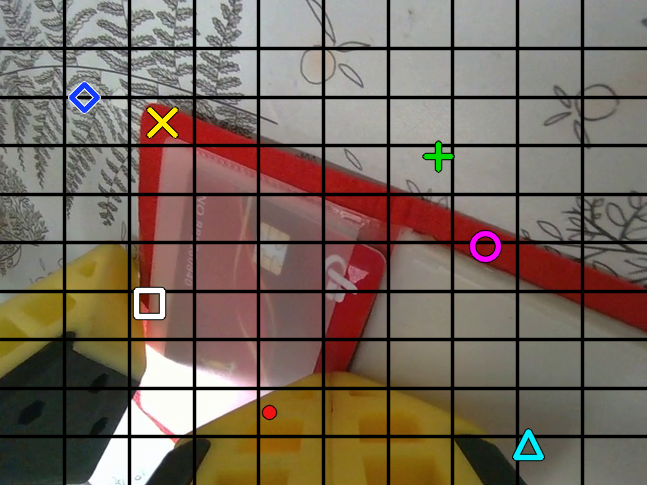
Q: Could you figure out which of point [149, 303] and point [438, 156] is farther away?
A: Point [149, 303] is further away.
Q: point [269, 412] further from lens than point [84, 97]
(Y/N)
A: N
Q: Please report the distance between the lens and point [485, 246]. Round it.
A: 7 centimetres from the camera.
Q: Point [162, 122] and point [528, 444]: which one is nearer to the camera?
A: Going with point [528, 444].
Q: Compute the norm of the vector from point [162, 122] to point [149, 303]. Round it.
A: Straight line: 6 centimetres.
